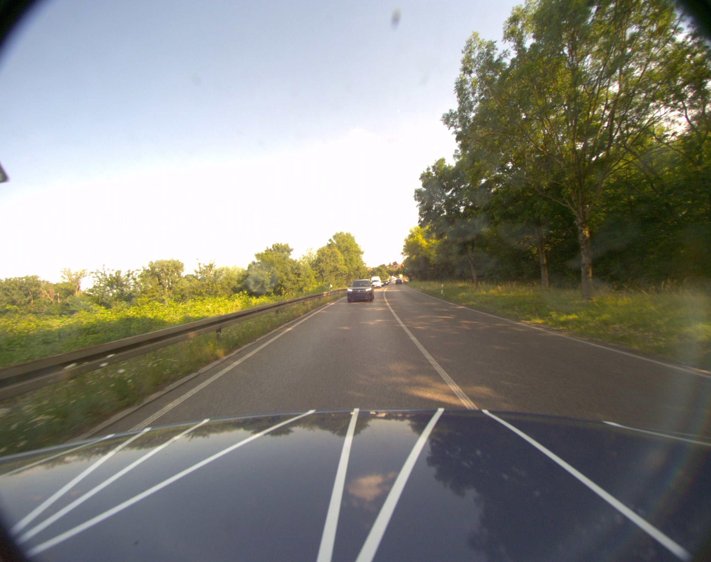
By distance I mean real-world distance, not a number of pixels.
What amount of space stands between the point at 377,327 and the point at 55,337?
890 cm

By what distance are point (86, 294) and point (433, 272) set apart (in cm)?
6282

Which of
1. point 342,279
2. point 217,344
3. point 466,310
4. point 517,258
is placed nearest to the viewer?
point 217,344

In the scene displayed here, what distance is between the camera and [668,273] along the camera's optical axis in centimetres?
1617

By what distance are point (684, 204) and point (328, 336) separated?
89.8 feet

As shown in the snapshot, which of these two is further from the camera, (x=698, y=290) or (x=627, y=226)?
(x=627, y=226)

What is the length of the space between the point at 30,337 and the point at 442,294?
22052mm

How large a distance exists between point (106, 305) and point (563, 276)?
4147cm

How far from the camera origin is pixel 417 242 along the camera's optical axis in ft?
190

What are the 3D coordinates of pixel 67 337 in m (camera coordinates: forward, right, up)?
(6.80, -7.88, -1.45)

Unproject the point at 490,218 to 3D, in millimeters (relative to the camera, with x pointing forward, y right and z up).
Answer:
(17466, 9356, 4557)

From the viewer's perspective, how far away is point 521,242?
2778cm

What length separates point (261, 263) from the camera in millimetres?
33559

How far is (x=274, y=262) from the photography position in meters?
32.1

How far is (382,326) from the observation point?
8.96 m

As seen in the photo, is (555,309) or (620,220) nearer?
(555,309)

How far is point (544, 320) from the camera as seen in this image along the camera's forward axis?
9.53 meters

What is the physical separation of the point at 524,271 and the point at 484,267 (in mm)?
10005

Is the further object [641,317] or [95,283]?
[95,283]

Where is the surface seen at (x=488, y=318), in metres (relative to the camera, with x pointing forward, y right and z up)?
(10.50, 5.55, -1.45)

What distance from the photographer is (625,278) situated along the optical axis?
18454 millimetres

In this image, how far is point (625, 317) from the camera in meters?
7.80

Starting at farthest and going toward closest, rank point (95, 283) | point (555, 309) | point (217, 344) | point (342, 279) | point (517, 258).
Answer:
point (342, 279) > point (517, 258) > point (95, 283) > point (555, 309) > point (217, 344)
